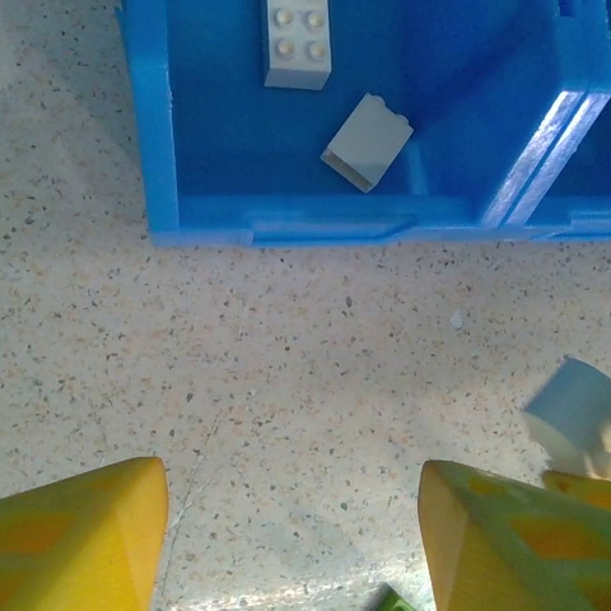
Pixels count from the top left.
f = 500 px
<question>Should the gripper translate right or left in the image frame to increase separation from the white lego @ [374, 134]? Format: JSON</question>
<answer>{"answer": "left"}</answer>
<question>In terms of horizontal position, does the gripper sit left of the blue tray @ [502, 83]? Format: JSON</question>
<answer>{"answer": true}</answer>
